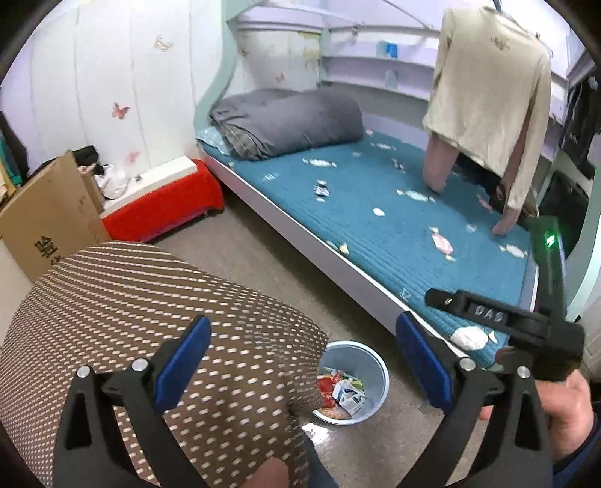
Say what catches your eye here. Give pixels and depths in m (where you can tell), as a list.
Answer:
- cardboard box (49,221)
- brown dotted stool (132,319): 0.195 m
- teal candy-print cover (376,210): 0.810 m
- pale blue trash bin (370,362): 0.613 m
- hanging shirt (488,94)
- red box (162,210): 1.200 m

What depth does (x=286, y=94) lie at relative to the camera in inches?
51.91

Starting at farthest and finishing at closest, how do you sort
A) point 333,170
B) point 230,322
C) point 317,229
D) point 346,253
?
point 333,170 → point 317,229 → point 346,253 → point 230,322

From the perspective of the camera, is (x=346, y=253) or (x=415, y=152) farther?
(x=415, y=152)

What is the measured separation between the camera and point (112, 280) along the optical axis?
0.230m

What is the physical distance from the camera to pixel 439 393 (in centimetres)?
6.1

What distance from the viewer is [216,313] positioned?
0.682ft

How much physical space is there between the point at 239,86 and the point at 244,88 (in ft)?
0.145

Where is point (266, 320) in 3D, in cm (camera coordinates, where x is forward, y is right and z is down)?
(25.6, -4.1, 8.0)

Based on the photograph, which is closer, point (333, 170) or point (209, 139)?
point (333, 170)

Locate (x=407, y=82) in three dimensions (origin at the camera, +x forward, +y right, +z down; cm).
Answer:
(114.2, 71.7, -114.8)

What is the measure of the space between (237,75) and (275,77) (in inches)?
12.73

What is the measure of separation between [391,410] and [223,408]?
0.813 metres

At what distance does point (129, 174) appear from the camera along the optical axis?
3.927 feet

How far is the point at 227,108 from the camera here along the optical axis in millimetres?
1226

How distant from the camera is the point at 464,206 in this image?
33.54 inches

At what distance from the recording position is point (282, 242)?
131.0 cm

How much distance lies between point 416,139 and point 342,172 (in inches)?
33.54
